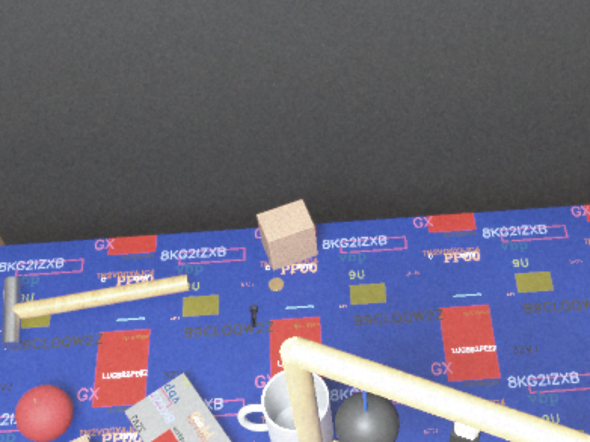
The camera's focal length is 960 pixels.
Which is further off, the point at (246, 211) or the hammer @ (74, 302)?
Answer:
the point at (246, 211)
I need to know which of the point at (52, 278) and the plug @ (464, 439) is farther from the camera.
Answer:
the point at (52, 278)
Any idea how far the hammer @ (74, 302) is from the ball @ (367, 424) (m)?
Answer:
around 0.64 metres
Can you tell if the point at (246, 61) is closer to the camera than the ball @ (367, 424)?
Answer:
no
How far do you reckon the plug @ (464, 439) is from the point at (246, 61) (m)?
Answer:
around 0.99 metres
